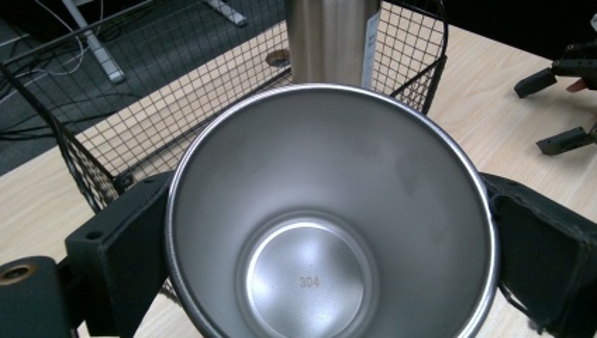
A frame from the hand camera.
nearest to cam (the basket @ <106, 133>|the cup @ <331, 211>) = The cup.
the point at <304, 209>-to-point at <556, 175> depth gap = 20.1 centimeters.
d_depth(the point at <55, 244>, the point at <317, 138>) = 21.3 centimeters.
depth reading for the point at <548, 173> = 32.8 centimeters.
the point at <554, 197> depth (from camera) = 31.1 centimeters.
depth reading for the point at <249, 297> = 10.9 centimeters.
